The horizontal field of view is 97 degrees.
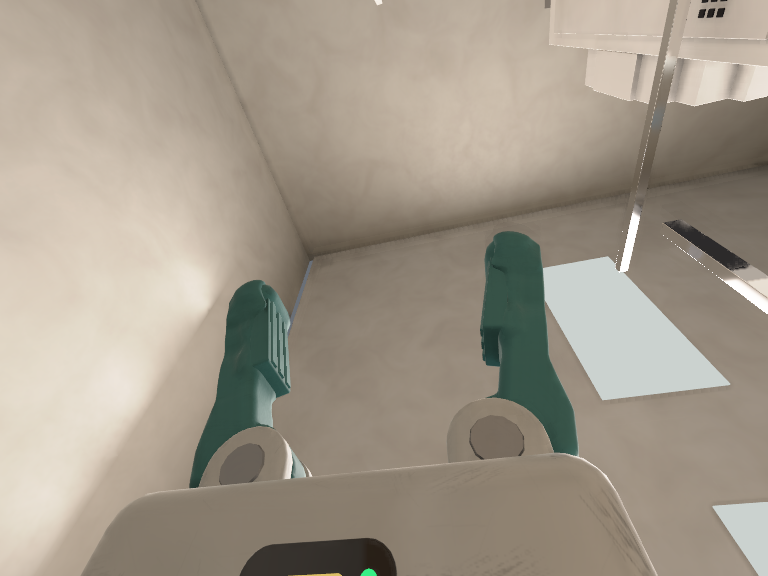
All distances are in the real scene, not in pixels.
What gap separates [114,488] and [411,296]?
2468 millimetres

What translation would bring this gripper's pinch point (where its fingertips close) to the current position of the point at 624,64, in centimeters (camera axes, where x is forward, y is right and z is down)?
(105.3, 83.2, -77.0)

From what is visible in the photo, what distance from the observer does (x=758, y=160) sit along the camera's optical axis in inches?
143.08

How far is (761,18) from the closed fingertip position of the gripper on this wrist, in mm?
1136

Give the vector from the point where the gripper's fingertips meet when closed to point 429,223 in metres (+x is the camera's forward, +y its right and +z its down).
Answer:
(4.005, 0.553, -0.780)

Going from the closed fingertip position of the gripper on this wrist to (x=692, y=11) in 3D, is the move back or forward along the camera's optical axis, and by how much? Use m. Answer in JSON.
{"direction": "forward", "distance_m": 0.747}

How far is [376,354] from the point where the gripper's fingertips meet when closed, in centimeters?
277.1

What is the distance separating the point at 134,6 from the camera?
2.18 metres

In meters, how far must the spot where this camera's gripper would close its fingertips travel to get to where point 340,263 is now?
4.07

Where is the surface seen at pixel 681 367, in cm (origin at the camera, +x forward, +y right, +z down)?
(213.1, 186.3, 49.8)

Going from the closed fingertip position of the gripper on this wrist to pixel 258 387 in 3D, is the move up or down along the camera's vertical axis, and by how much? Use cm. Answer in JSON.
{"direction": "down", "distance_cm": 2.9}

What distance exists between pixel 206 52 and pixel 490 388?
357.4 centimetres

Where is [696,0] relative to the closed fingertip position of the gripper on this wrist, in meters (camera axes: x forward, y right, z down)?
(0.730, 0.785, -0.718)

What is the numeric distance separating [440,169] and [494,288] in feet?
12.82

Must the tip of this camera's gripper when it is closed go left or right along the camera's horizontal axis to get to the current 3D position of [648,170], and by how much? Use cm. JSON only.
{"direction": "right", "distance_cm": 78.9}

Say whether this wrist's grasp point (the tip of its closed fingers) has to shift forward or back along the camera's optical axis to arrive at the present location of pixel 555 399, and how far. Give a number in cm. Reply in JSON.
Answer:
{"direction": "back", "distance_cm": 5.7}

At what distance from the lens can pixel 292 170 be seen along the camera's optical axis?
3.76 meters

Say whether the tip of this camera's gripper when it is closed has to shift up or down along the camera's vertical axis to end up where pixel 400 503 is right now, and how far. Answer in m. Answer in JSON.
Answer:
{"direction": "down", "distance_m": 0.030}

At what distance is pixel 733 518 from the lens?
1.53 m

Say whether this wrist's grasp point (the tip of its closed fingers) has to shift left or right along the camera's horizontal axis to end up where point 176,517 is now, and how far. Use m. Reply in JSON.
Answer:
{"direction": "left", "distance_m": 0.028}
